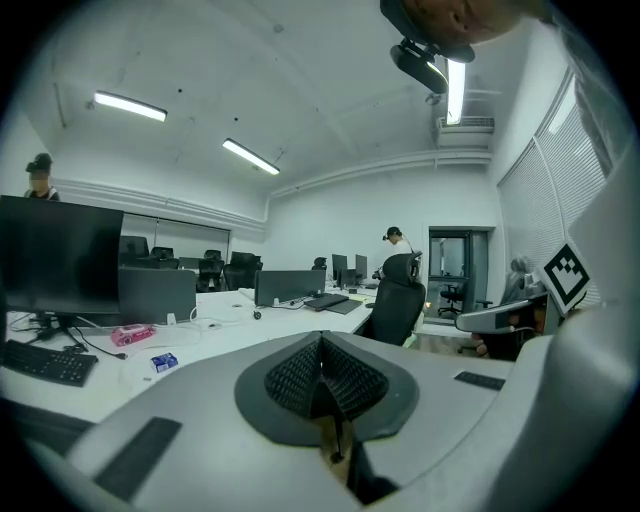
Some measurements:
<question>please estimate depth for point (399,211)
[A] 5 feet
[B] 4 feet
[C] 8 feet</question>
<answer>[C]</answer>
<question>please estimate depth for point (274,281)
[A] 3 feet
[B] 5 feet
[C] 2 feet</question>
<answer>[A]</answer>
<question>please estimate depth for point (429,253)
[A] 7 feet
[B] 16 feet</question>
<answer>[A]</answer>
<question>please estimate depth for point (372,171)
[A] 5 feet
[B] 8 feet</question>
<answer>[B]</answer>
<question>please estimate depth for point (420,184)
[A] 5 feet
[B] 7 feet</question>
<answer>[B]</answer>
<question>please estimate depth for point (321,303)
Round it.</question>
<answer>3 feet</answer>
